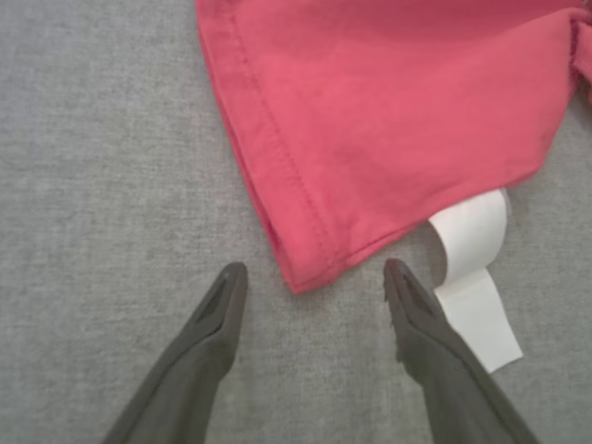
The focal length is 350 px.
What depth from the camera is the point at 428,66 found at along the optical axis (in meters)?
0.144

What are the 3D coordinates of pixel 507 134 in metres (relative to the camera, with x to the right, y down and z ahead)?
(0.075, -0.031, 0.122)

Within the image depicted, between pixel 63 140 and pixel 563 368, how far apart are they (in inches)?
7.38

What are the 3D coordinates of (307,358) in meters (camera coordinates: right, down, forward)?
(0.004, 0.041, 0.104)

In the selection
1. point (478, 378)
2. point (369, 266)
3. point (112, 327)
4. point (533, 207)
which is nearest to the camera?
point (478, 378)

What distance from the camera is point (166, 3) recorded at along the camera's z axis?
137 mm

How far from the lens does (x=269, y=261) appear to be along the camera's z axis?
0.110m

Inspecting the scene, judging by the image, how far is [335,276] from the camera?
0.108 meters

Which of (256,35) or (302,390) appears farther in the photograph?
(256,35)

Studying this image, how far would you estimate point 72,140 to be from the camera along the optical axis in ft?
0.361

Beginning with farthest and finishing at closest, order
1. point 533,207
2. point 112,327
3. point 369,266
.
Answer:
point 533,207, point 369,266, point 112,327

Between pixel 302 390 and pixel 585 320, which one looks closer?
pixel 302 390

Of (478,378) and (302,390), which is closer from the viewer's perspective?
(478,378)

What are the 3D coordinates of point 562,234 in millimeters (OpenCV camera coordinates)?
(110, 5, 138)

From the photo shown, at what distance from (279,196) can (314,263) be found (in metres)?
0.024

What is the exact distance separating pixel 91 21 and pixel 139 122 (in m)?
0.045

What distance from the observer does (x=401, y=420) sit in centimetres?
10.5

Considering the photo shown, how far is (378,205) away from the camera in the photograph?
0.381 ft

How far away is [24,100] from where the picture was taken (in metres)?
0.112

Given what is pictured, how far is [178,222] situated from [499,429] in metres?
0.094

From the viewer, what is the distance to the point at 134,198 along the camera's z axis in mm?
108

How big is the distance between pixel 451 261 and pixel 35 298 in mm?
121

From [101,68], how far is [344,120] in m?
0.083
